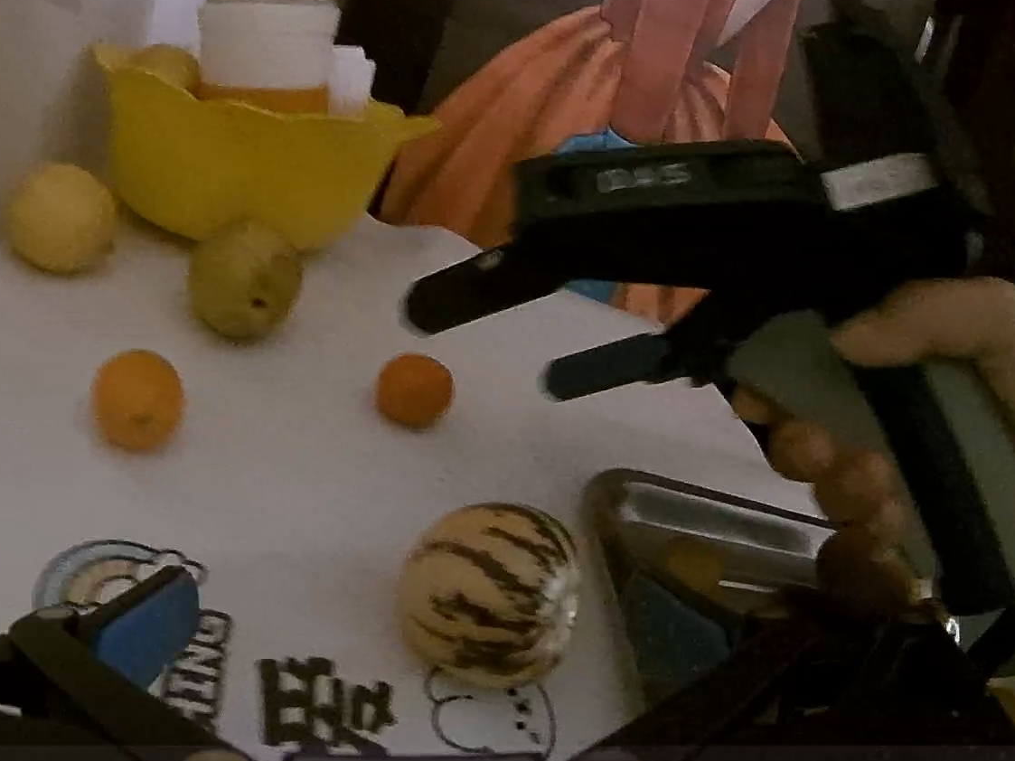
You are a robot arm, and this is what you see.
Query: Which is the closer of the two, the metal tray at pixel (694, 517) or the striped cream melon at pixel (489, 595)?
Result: striped cream melon
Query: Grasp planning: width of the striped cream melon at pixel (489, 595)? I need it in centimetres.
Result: 5
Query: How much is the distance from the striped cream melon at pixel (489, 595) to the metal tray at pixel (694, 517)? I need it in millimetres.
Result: 175
